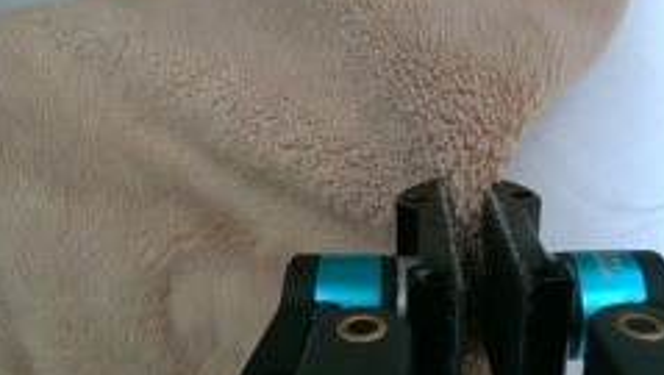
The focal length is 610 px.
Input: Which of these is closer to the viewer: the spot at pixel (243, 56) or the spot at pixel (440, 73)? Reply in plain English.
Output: The spot at pixel (440, 73) sits closer.
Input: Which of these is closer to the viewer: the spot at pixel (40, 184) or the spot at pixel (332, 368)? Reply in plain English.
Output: The spot at pixel (332, 368) sits closer.
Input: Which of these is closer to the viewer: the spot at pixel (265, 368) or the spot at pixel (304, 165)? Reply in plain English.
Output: The spot at pixel (265, 368) sits closer.
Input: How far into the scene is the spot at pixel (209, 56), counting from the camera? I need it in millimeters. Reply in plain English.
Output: 187 mm or so.
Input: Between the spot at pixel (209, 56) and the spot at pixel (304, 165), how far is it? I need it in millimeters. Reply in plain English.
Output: It comes to 50 mm.
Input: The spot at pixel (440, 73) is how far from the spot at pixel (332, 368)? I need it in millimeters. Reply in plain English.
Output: 107 mm
